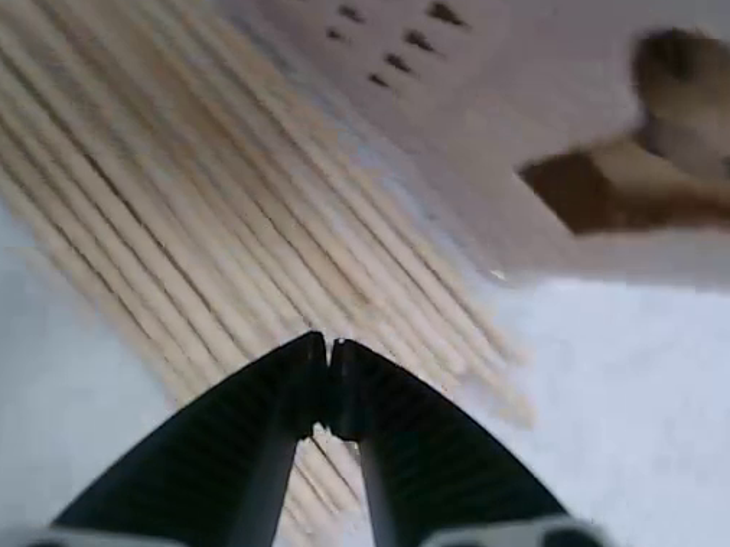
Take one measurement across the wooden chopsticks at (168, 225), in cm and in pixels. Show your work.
Real span ≈ 8.3 cm
Opposite edges: (91, 295), (305, 101)
Span in pixels = √((305 − 91)² + (295 − 101)²) = 289 px
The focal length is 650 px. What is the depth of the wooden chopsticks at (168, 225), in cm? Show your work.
Depth = focal length × real span ÷ span in pixels = 650 × 8.3 ÷ 289 = 18.7 cm
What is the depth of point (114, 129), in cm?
18.5
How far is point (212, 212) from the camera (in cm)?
19.1
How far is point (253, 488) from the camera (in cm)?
9.0
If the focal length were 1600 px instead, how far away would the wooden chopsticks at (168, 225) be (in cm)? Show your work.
Depth = focal length × real span ÷ span in pixels = 1600 × 8.3 ÷ 289 = 46.0 cm
